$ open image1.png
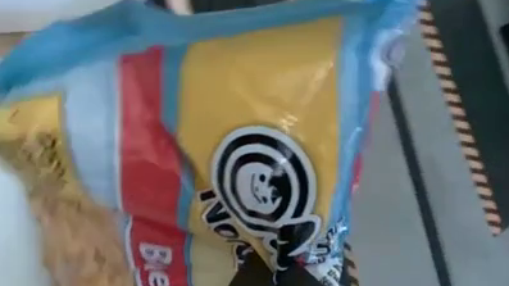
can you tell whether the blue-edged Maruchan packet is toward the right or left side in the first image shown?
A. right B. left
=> B
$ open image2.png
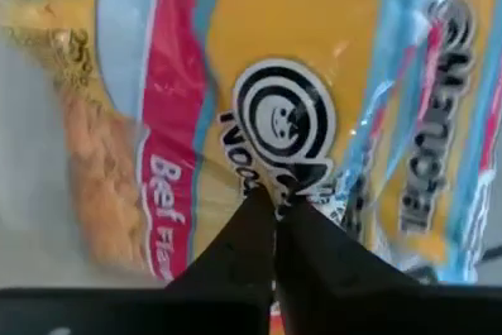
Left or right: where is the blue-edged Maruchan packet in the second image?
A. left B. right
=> B
